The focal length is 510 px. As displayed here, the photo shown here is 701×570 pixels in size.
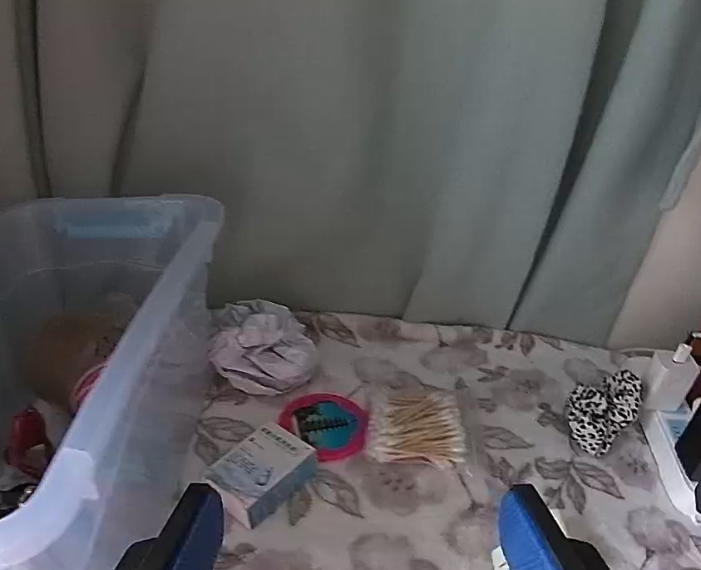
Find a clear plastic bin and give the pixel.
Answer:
(145, 322)

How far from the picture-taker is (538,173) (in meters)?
0.391

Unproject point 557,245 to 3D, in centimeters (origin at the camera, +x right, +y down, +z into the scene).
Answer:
(18.8, -4.1, 44.0)

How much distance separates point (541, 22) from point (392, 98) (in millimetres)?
133

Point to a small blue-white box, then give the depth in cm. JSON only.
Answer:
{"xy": [261, 473], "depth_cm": 31.9}

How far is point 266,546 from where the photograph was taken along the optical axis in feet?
0.968

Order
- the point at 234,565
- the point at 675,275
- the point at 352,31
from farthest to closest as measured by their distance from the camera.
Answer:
1. the point at 675,275
2. the point at 352,31
3. the point at 234,565

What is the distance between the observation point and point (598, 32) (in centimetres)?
31.8

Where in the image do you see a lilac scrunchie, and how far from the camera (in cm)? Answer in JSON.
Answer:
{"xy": [261, 347], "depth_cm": 41.0}

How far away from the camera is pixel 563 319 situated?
49.8 centimetres

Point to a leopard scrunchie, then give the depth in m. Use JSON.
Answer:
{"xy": [602, 413], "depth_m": 0.376}

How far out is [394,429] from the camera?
1.189 feet

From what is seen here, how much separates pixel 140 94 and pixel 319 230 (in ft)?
0.662

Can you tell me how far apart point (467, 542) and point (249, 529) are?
0.148 m

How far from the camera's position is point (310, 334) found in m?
0.497

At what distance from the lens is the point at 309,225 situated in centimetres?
45.1

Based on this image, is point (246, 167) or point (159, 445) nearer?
point (159, 445)

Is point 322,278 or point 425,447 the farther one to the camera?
point 322,278

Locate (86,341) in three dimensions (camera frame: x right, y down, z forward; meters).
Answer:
(-0.200, 0.037, 0.348)

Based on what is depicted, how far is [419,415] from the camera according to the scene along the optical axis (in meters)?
0.381

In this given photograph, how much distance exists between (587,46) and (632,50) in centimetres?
4.2
